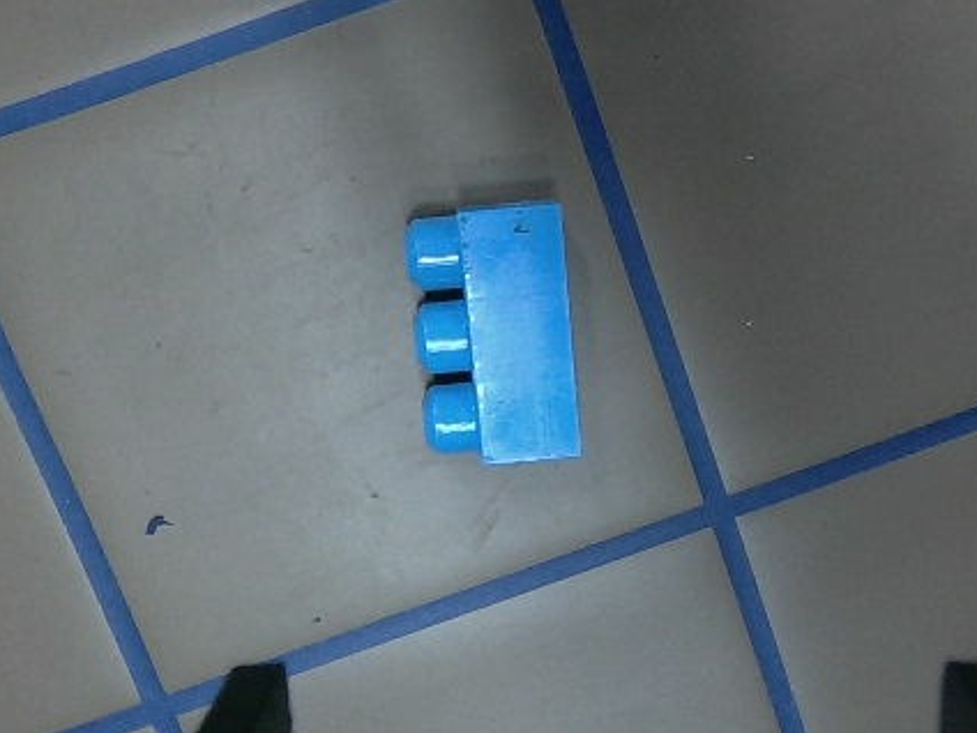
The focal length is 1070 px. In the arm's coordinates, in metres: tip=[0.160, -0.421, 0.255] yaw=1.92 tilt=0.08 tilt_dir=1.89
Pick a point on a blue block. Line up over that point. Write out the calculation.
Blue block: at (503, 335)
Going straight down, the gripper lands at: (525, 384)
Error right in the image ≈ -0.007 m
Error up in the image ≈ 0.019 m
Image right, in the arm's axes = (cos(yaw), sin(yaw)) = (cos(1.92), sin(1.92)) = (-0.342, 0.940)
Image up, in the arm's axes = (-sin(yaw), cos(yaw)) = (-0.940, -0.342)
Move = error right · image right + error up · image up = -0.007 · (-0.342, 0.940) + 0.019 · (-0.940, -0.342) = (-0.015, -0.013) m
Target = tip + move = (0.160, -0.421) + (-0.015, -0.013) = (0.145, -0.434) m
Length of the move = √((-0.015)² + (-0.013)²) = 0.01985 m
Lined up before moving (within 0.02 m)? 0.01985 < 0.02, so yes
